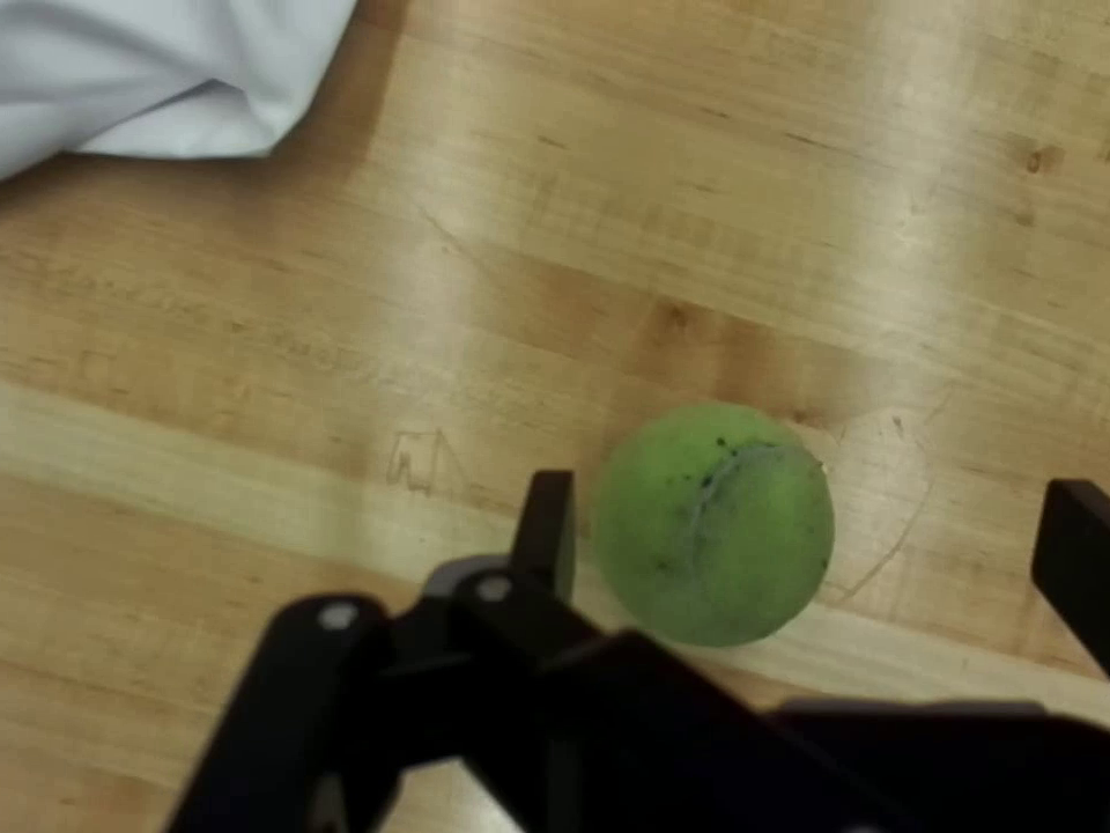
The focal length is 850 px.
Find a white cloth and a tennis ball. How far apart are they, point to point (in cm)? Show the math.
White cloth: at (170, 79), depth ≈ 23.4 cm
Tennis ball: at (715, 516), depth ≈ 20.7 cm
Gap across the image ≈ 18.9 cm
Depth gap = 23.4 − 20.7 = 2.7 cm
Total distance = √(gap across the image² + depth gap²) = √(18.9² + 2.7²) = 19.1 cm
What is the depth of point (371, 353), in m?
0.26
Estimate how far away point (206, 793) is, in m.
0.08
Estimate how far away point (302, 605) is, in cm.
10.4
